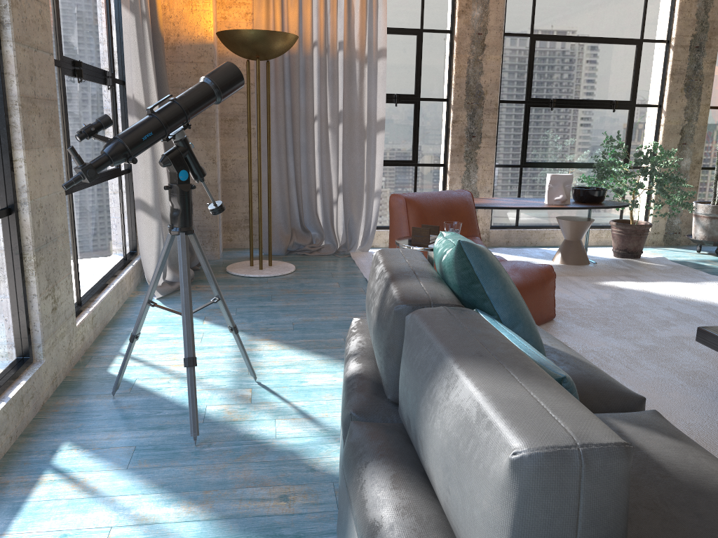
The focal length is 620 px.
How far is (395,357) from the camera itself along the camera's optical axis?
1803 millimetres

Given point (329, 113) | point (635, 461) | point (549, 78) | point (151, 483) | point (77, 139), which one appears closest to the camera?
point (635, 461)

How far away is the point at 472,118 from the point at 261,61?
80.9 inches

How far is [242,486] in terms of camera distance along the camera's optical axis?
2044mm

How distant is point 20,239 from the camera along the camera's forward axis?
8.18 ft

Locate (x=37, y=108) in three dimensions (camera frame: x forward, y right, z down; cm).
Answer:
(257, -133, -66)

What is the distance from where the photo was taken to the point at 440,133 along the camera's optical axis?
240 inches

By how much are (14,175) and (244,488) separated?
1.52 meters

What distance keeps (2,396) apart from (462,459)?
1.89m

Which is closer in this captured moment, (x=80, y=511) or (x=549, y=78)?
(x=80, y=511)

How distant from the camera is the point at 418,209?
3856 millimetres

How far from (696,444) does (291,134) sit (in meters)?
4.63

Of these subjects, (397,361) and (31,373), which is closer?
(397,361)

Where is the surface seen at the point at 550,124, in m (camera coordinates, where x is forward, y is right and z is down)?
(6.23, 1.92, -1.45)

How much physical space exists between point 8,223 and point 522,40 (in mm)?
5055

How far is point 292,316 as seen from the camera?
3881 millimetres

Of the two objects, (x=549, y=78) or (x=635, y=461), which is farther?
(x=549, y=78)

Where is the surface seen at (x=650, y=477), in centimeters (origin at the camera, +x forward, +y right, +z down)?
(143, 67, 48)

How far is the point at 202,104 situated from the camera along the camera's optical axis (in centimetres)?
238

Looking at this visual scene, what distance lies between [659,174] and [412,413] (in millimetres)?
4723

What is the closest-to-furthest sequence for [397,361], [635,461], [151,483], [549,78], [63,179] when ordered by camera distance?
1. [635,461]
2. [397,361]
3. [151,483]
4. [63,179]
5. [549,78]

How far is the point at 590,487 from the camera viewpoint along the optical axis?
3.18ft

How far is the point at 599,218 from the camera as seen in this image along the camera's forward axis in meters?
6.54
